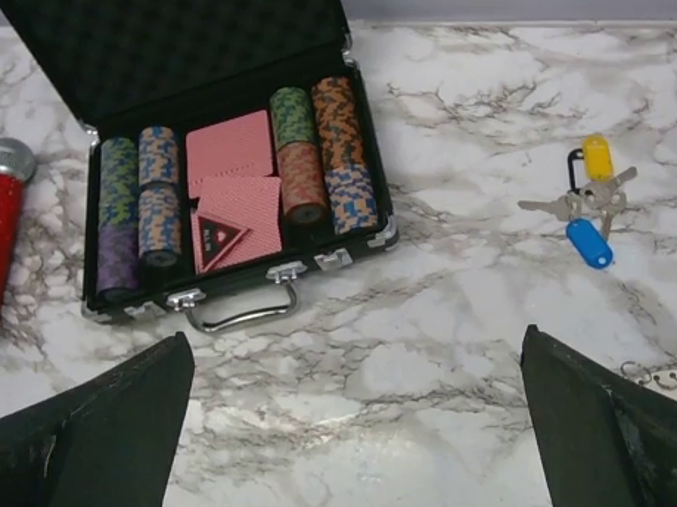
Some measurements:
Operator: Relative to the yellow-tagged key at (599, 167), is steering to the left a move toward or away from it?
Robot: away from
Operator: In a vertically flipped version of this photo, is the blue tag at (583, 233) on the left or right?
Robot: right
Operator: Suppose the image is mirrored across its horizontal midline. Is the blue tag at (583, 233) then right or left of centre?
Robot: right
